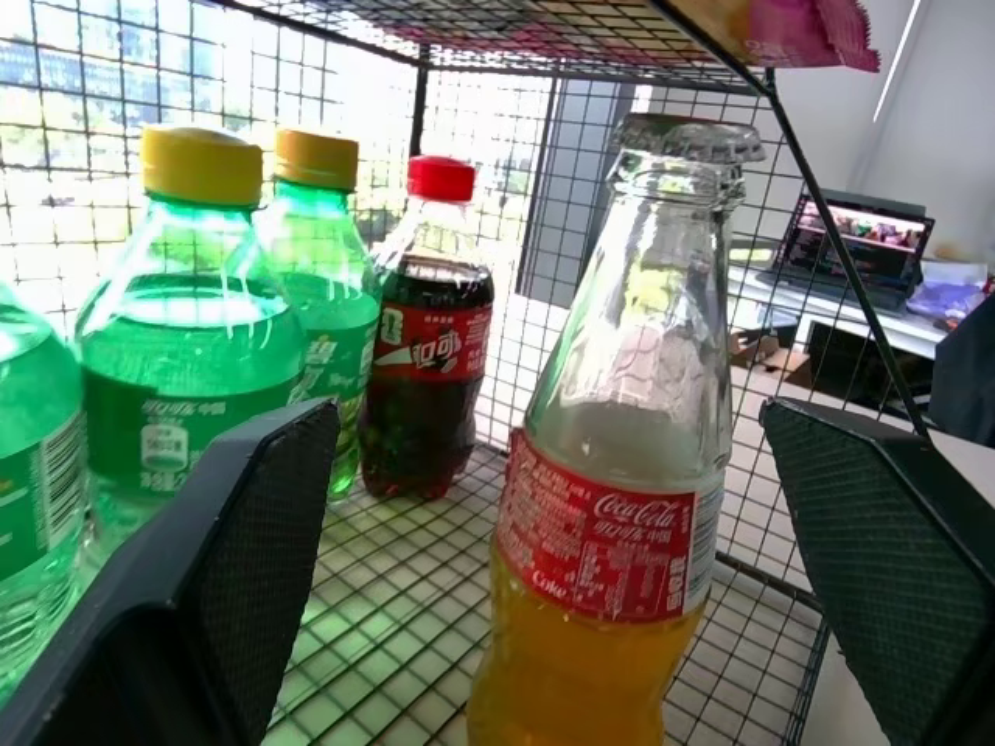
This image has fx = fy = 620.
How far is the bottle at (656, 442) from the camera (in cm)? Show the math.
Real span ~ 5.2 cm
Edges: (522, 422), (730, 453)
Span in the image = sqrt((730 - 522)**2 + (453 - 422)**2) = 210 px
Depth = focal length * real span / span in the image = 620 * 5.2 / 210 = 15.4 cm
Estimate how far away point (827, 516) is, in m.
0.08
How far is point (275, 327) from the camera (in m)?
0.18
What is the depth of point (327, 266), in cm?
23.9
